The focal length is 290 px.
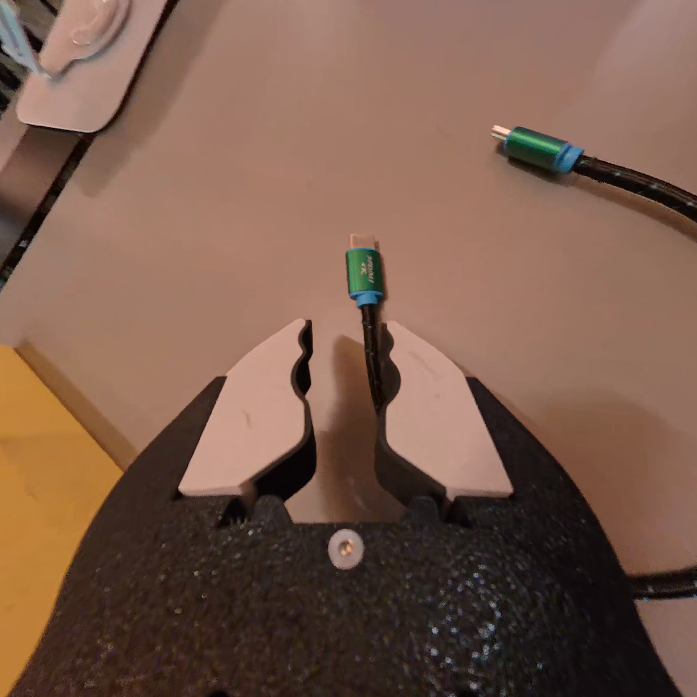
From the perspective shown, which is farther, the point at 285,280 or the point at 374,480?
the point at 285,280

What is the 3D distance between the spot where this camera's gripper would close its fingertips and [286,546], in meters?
0.10

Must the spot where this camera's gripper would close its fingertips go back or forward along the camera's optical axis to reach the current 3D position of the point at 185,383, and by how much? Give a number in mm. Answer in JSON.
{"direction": "forward", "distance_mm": 51}

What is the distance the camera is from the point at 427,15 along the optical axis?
184 millimetres

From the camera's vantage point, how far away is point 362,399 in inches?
6.19

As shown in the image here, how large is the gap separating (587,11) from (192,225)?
0.867ft

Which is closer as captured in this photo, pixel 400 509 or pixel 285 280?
pixel 400 509

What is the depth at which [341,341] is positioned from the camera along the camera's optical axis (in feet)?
0.55

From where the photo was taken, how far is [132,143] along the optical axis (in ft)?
0.83

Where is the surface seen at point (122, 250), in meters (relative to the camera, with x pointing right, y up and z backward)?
(-0.181, 0.079, -0.234)

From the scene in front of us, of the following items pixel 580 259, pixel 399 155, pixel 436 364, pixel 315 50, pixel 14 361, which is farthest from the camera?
pixel 14 361

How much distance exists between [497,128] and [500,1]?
0.302 ft

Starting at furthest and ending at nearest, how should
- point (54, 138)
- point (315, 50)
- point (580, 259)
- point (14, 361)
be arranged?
point (54, 138), point (14, 361), point (315, 50), point (580, 259)

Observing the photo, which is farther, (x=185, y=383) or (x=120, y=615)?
(x=185, y=383)

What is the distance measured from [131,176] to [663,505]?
39.1cm

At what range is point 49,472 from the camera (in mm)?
161

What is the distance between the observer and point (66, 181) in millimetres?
280

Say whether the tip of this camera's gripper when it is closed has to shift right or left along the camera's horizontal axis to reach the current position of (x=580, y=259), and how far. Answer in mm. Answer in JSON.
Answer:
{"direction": "right", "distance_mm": 109}

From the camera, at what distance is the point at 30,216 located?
11.01 inches

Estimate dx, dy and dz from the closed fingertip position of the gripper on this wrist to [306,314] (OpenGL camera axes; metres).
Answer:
(-0.025, 0.009, -0.033)

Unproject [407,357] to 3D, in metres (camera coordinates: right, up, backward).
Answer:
(0.020, -0.003, -0.101)

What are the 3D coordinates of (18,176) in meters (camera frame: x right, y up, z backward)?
(-0.337, 0.176, -0.299)

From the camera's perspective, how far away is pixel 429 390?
0.09 metres

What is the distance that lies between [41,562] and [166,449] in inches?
4.49

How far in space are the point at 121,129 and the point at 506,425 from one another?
14.72 inches

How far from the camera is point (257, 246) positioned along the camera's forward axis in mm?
195

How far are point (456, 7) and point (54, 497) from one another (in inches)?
14.09
